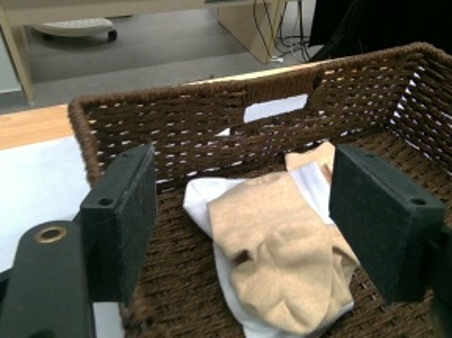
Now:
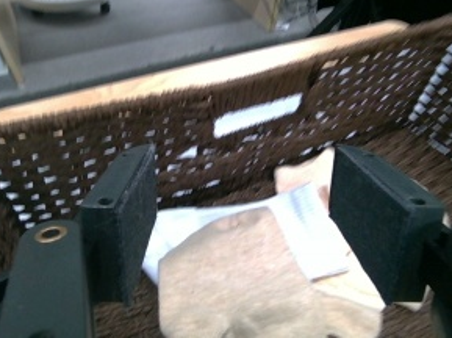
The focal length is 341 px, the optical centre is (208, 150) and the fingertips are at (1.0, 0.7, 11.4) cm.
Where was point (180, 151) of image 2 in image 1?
[218, 130]
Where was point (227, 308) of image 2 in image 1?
[261, 228]
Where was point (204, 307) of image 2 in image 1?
[244, 228]
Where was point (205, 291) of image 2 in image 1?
[244, 220]
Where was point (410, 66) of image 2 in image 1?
[388, 80]
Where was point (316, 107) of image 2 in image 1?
[318, 105]
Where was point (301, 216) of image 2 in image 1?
[307, 186]
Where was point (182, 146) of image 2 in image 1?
[220, 126]
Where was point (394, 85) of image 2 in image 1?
[377, 93]
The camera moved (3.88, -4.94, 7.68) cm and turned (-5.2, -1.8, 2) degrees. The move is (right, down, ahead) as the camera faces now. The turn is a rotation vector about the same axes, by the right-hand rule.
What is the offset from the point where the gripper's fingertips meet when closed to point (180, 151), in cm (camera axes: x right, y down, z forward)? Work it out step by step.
Same point in image 1: (218, 130)
Lens distortion: small
Without the rotation = (218, 130) rotated by (5.2, 1.8, -2) degrees = (228, 98)
Disparity in y = 98 − 151 = -53 px
Pixels from centre = 98 − 150 = -52 px
Depth = (focal length × move down − pixels from centre × move ahead) ÷ disparity = (341 × (-4.94) − (-52) × 7.68) ÷ (-53) = (-1684.54 − (-399.36)) ÷ (-53) = -1285.18 ÷ (-53) = 24.2 cm
Right of the camera = (x − centre x) × depth ÷ focal length = (180 − 208) × 24.2 ÷ 341 = -2.0 cm
Down from the camera = (y − centre y) × depth ÷ focal length = (151 − 150) × 24.2 ÷ 341 = 0.1 cm
From the fingertips = (right, down, depth) − fingertips = (-2.0, 0.1, 24.2) − (1.0, 0.7, 11.4) = (-3.0, -0.6, 12.8) cm
Between the fingers? no
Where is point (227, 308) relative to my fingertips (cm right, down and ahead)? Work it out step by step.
Same point in image 1: (261, 228)
Lens distortion: small
Without the rotation = (261, 228) rotated by (5.2, 1.8, -2) degrees = (273, 194)
Disparity in y = 194 − 308 = -114 px
Pixels from centre = 194 − 150 = 44 px
Depth = (focal length × move down − pixels from centre × move ahead) ÷ disparity = (341 × (-4.94) − 44 × 7.68) ÷ (-114) = (-1684.54 − 337.92) ÷ (-114) = -2022.46 ÷ (-114) = 17.7 cm
Right of the camera = (x − centre x) × depth ÷ focal length = (227 − 208) × 17.7 ÷ 341 = 1.0 cm
Down from the camera = (y − centre y) × depth ÷ focal length = (308 − 150) × 17.7 ÷ 341 = 8.2 cm
From the fingertips = (right, down, depth) − fingertips = (1.0, 8.2, 17.7) − (1.0, 0.7, 11.4) = (0.0, 7.5, 6.3) cm
Between the fingers? no
